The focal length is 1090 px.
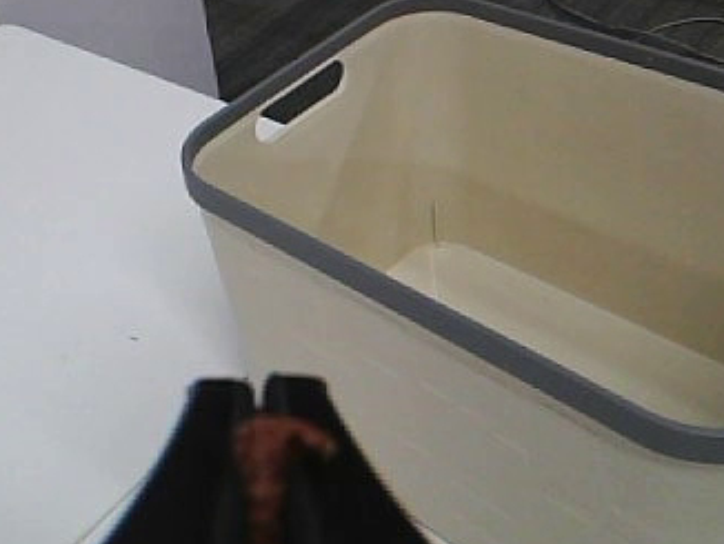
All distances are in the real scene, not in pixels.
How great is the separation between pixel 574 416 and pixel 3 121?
73.8cm

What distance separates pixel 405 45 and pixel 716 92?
211 mm

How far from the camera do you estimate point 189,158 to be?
63.1 centimetres

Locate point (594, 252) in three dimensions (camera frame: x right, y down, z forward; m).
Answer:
(0.158, -0.015, 0.775)

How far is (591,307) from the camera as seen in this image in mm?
801

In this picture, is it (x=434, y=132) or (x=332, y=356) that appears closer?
(x=332, y=356)

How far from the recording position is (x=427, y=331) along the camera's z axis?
533 millimetres

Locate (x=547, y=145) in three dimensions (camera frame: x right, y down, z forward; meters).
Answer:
(0.124, -0.086, 0.752)

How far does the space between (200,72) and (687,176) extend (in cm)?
107.3

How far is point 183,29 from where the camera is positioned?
1.57 meters

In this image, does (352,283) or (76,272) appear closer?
(352,283)

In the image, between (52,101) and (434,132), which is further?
(52,101)

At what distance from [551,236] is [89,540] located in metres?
0.37

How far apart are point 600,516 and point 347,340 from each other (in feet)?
0.49

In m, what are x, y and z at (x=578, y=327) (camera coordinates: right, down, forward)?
(0.149, 0.037, 0.791)

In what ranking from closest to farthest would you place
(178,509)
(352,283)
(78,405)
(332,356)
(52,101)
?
(178,509)
(352,283)
(332,356)
(78,405)
(52,101)

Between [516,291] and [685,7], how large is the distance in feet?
6.35

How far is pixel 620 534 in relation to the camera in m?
0.53

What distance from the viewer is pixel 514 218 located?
0.81 metres

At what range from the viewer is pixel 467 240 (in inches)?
33.48

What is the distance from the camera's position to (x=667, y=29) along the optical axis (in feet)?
8.13

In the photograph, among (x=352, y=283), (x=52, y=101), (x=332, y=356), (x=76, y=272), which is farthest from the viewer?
(x=52, y=101)

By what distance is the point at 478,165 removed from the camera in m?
0.80
